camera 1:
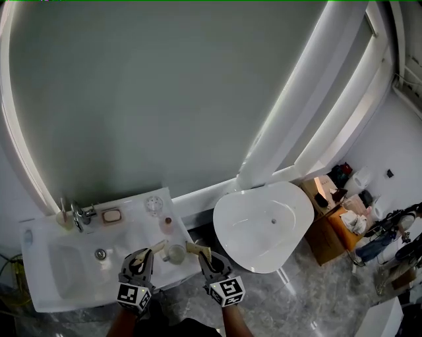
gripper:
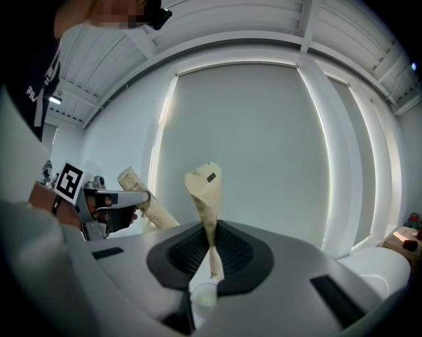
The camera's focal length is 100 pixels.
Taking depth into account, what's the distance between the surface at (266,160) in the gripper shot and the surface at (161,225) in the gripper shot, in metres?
0.746 m
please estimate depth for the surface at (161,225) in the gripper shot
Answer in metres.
0.187 m
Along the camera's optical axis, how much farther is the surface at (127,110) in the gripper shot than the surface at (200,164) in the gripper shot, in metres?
0.148 m
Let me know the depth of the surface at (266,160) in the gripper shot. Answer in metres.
0.690 m
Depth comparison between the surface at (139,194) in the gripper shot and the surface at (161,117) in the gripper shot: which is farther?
the surface at (161,117) in the gripper shot
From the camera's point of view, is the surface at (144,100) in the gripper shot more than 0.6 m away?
yes
